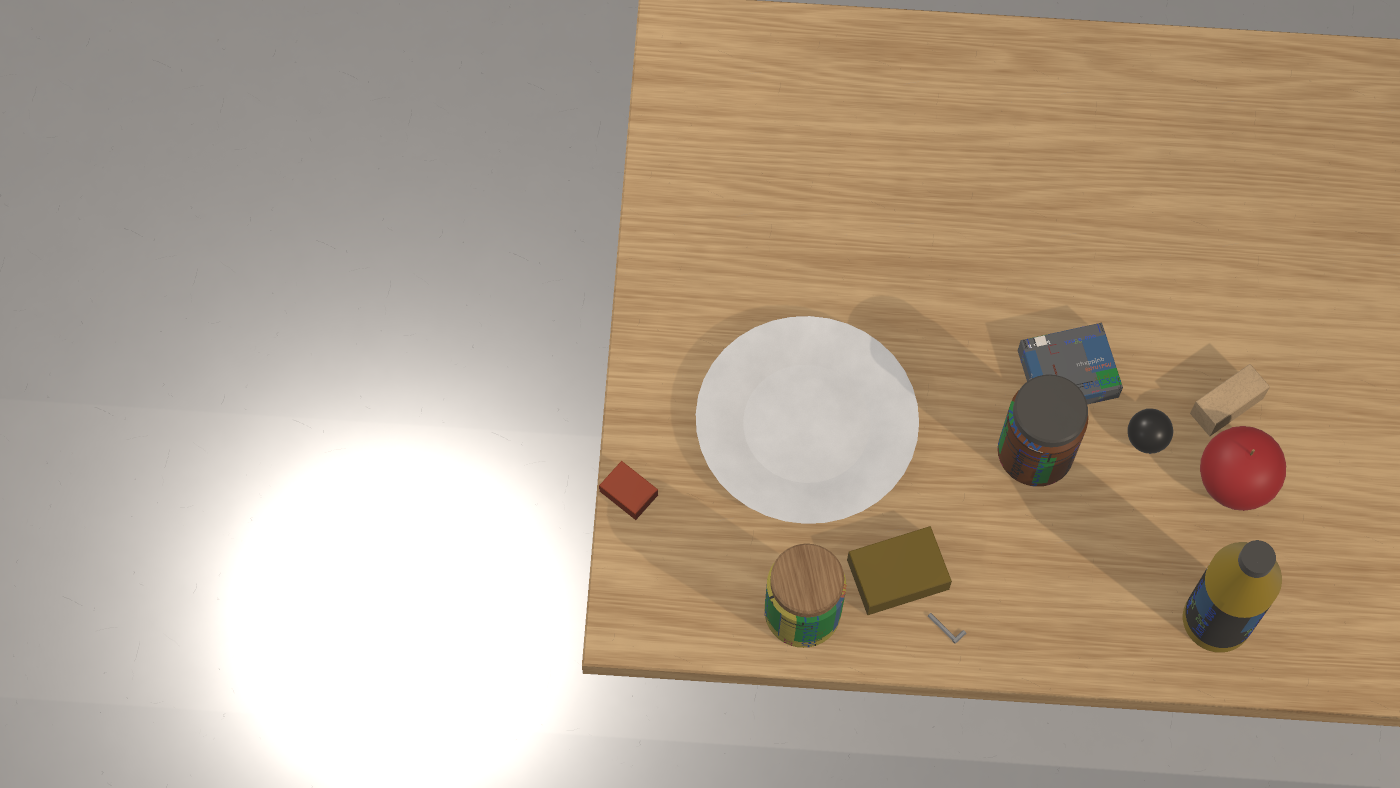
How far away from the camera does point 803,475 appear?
2.397m

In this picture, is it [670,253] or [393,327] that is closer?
[670,253]

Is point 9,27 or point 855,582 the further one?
point 9,27

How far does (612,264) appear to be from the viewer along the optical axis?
333.2 centimetres

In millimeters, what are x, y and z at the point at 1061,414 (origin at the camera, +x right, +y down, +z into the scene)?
(328, 19, 2303)

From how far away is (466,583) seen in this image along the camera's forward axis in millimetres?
3164

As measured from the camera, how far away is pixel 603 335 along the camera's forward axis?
329.3 cm

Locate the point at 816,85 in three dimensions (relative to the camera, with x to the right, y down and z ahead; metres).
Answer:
(0.118, -0.311, 2.560)

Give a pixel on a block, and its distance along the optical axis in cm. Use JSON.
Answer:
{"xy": [628, 490], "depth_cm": 237.5}

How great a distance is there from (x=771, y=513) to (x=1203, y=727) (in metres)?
0.962

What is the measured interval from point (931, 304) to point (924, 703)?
2.605ft

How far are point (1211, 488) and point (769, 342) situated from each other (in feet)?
1.438

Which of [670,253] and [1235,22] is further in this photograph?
[1235,22]

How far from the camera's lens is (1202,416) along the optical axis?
2.405 m

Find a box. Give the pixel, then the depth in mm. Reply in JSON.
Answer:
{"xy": [1229, 400], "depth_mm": 2399}

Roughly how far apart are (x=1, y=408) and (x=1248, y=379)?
1.646m

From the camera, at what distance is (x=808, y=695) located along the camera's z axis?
311.3 cm

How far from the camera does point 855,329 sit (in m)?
2.440

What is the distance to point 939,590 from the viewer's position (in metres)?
2.349
